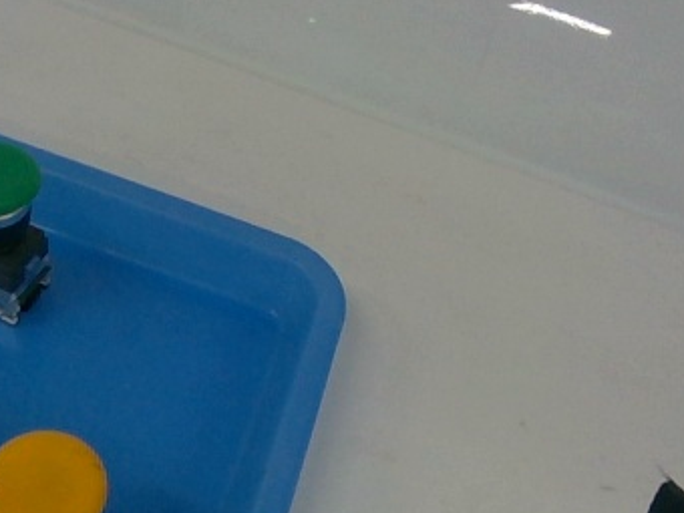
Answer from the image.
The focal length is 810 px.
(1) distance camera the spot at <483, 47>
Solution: 50.6 cm.
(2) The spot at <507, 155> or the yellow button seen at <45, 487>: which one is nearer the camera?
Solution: The yellow button seen at <45, 487>.
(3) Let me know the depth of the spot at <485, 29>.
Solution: 50.2 cm.
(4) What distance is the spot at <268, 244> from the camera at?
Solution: 37.5 cm.
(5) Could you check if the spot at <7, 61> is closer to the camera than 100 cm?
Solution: Yes.
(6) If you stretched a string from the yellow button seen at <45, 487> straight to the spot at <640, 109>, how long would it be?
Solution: 42.0 cm.
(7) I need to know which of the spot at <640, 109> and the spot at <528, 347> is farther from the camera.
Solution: The spot at <640, 109>.
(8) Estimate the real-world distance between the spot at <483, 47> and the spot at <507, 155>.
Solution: 6.9 cm.
